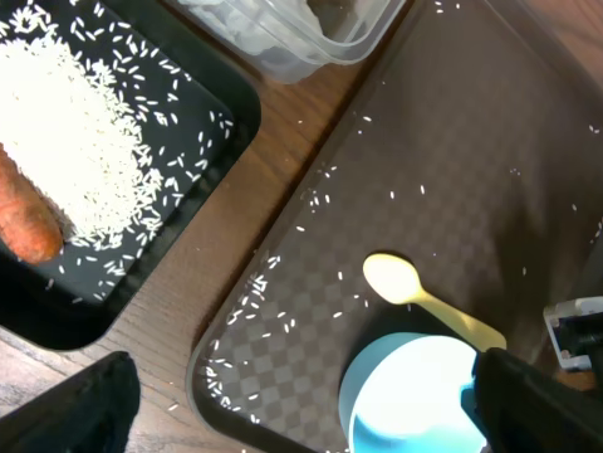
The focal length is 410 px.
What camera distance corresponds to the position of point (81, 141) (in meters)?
0.25

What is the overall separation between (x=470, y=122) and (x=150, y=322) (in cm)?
29.3

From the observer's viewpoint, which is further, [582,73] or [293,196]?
[582,73]

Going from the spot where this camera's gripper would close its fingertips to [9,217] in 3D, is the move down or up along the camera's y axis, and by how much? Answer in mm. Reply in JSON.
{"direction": "up", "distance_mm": 39}

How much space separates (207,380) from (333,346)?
0.10m

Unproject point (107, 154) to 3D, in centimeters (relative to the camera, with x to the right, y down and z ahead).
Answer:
(-12.1, -4.5, 25.3)

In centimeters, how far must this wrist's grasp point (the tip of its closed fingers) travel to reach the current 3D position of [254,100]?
18.8

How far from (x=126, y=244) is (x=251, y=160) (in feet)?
0.33

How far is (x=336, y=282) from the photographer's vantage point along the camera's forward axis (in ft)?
1.01

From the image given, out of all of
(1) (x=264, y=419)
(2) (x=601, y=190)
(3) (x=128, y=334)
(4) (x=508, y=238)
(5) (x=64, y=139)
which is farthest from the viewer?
(2) (x=601, y=190)

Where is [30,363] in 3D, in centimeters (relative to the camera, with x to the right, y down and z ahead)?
(-16.7, 8.4, 25.0)

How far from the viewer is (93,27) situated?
0.25 metres

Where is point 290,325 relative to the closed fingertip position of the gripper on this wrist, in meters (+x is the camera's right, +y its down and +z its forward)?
(-0.007, 0.038, 0.204)

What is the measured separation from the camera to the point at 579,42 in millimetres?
376

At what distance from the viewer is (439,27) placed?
1.067 feet

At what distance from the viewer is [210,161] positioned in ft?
0.90

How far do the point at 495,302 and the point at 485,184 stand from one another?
4.12 inches

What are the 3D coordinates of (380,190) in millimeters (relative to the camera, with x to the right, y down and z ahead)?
(61, -28, 316)

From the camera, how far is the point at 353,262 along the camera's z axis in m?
0.31

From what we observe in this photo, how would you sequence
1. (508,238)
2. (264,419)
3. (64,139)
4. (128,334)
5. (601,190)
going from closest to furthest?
(64,139) → (128,334) → (264,419) → (508,238) → (601,190)

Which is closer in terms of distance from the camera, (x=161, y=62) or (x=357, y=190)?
(x=161, y=62)

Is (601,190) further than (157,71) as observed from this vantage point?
Yes

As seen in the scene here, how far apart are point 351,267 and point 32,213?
0.688 ft

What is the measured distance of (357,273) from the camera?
31.4 cm

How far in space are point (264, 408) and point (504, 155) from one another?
11.28 inches

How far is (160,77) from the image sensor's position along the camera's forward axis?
0.26 m

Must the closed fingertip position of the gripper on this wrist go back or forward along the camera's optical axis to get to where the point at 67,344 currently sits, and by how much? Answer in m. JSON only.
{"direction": "forward", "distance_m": 0.133}
